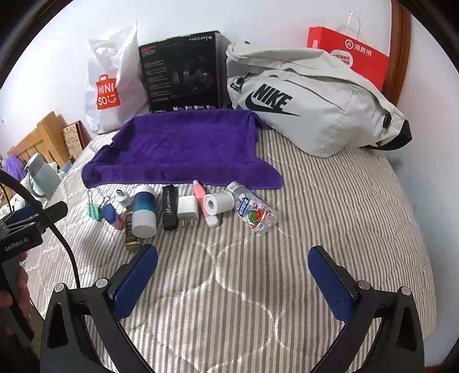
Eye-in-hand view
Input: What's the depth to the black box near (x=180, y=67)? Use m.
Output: 0.352 m
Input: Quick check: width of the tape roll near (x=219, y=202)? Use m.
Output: 0.027 m
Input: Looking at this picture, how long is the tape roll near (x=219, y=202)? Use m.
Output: 0.042 m
